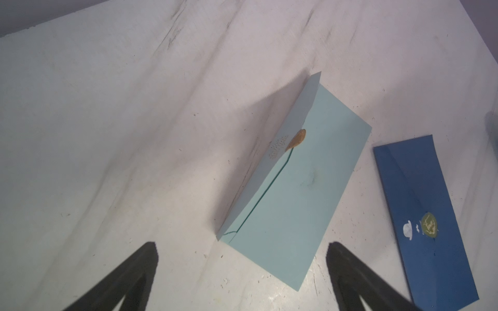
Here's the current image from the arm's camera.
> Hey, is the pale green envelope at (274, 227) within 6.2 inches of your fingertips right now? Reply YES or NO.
YES
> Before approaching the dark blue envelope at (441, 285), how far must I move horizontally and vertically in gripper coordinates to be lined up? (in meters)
right by 0.261 and down by 0.163
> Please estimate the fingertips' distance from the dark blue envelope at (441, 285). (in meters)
0.315
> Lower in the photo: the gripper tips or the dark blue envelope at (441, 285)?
the dark blue envelope at (441, 285)
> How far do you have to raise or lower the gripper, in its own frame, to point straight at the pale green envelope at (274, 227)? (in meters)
down by 0.074
